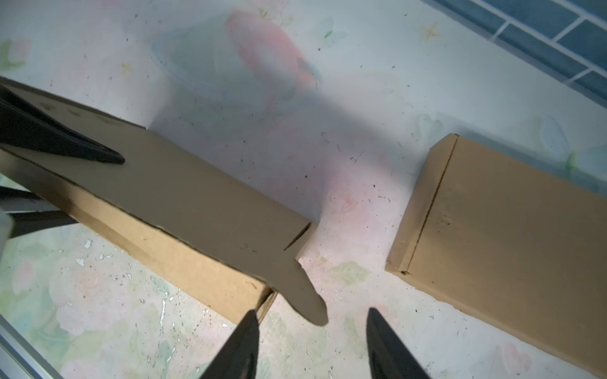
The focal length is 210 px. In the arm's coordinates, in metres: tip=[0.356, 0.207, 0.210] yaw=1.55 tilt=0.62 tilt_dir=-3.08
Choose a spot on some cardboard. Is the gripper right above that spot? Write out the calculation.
Cardboard: at (500, 245)
Spot straight below the gripper: (307, 310)
Offset right in the image ≈ 0.201 m
Offset up in the image ≈ 0.023 m
Image right, in the arm's axes = (cos(yaw), sin(yaw)) = (cos(1.55), sin(1.55)) = (0.021, 1.000)
Image up, in the arm's axes = (-sin(yaw), cos(yaw)) = (-1.000, 0.021)
Move = offset right * image right + offset up * image up = 0.201 * (0.021, 1.000) + 0.023 * (-1.000, 0.021) = (-0.019, 0.201) m
New position = tip + move = (0.356, 0.207) + (-0.019, 0.201) = (0.337, 0.408) m
Length of the move = sqrt((-0.019)^2 + 0.201^2) = 0.202 m
Lined up (within 0.02 m)? 0.202 >= 0.02, so no
